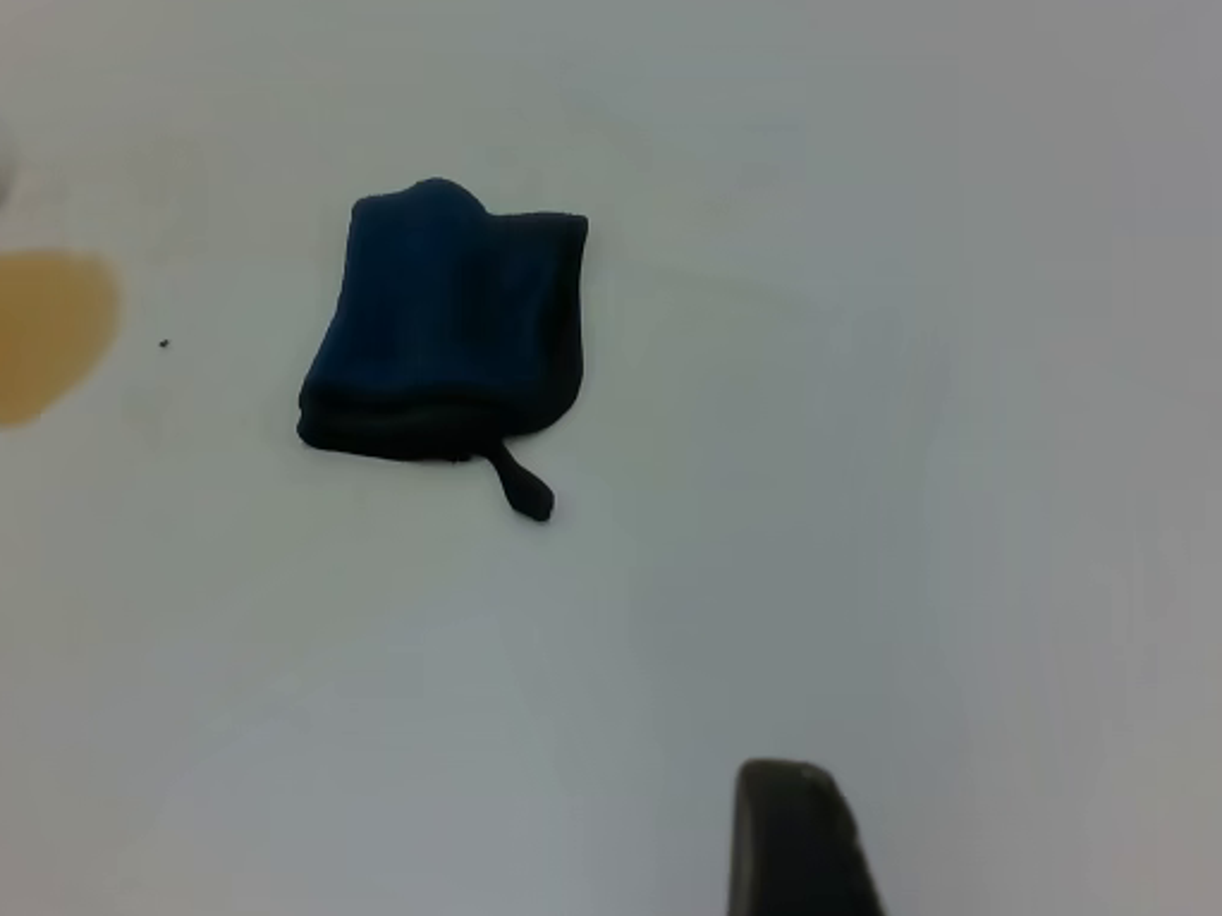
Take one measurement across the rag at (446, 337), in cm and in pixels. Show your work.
True size ≈ 10.2 cm
Edge pixels: (335, 308), (582, 374)
Apparent size = √((582 − 335)² + (374 − 308)²) = 256 px
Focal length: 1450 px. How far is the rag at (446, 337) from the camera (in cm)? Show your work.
Distance from the camera = focal length × true size ÷ apparent size = 1450 × 10.2 ÷ 256 = 57.8 cm
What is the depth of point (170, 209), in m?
0.636
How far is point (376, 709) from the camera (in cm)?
49.9
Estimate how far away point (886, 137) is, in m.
0.620
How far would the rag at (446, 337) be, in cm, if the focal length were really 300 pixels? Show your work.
Distance from the camera = focal length × true size ÷ apparent size = 300 × 10.2 ÷ 256 = 12.0 cm
